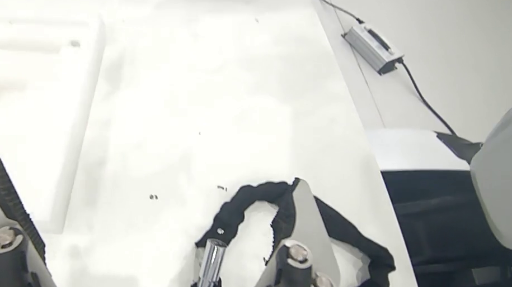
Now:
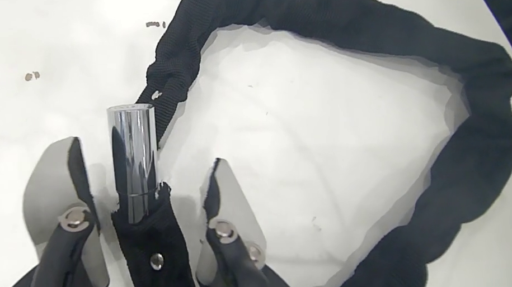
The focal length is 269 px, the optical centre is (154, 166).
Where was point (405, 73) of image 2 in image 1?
[340, 248]
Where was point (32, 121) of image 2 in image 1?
[150, 222]
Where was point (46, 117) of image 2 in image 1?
[158, 222]
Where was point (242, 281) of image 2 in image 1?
on the gripper
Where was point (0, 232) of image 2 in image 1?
[123, 279]
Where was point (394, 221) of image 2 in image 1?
out of view
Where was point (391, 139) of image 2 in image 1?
hidden
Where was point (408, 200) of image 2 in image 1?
out of view
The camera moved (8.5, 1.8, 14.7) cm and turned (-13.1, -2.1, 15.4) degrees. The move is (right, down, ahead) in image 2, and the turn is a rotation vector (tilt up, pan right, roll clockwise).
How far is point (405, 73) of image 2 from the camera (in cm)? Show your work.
In image 1: (340, 248)
Lens distortion: too large to triangulate
Depth by eye ≈ 14.0 cm
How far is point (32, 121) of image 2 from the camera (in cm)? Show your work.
In image 1: (150, 222)
Lens distortion: small
Corrected for the turn = (150, 222) rotated by (13.1, 2.1, -15.4) degrees = (166, 158)
Parallax in x = 166 - 32 = 134 px
Pixels from centre = 166 - 154 = 12 px
Depth = (focal length × move right - pixels from centre × move ahead) / parallax = (269 × 8.5 - 12 × 14.7) / 134 = (2286.5 - 176.4) / 134 = 2110.1 / 134 = 15.7 cm
